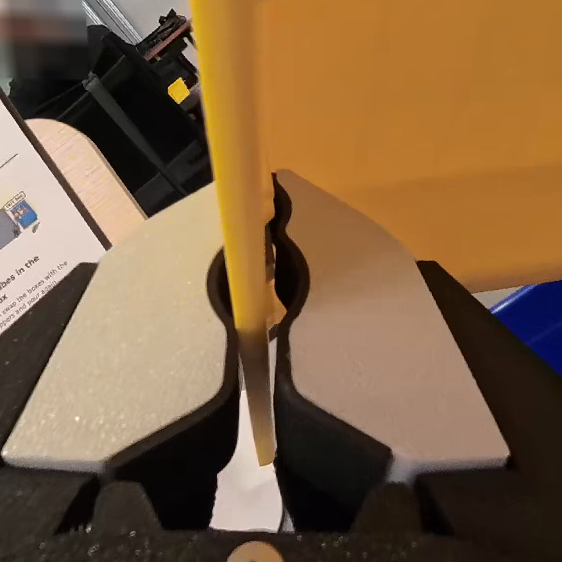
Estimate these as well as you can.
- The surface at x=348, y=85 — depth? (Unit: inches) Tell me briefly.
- Somewhere near 6.4 in.
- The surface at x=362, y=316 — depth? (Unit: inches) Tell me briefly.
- Somewhere near 3.4 in.
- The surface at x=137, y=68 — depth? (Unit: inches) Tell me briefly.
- Somewhere near 51.9 in.
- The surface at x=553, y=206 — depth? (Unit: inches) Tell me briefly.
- Somewhere near 8.1 in.
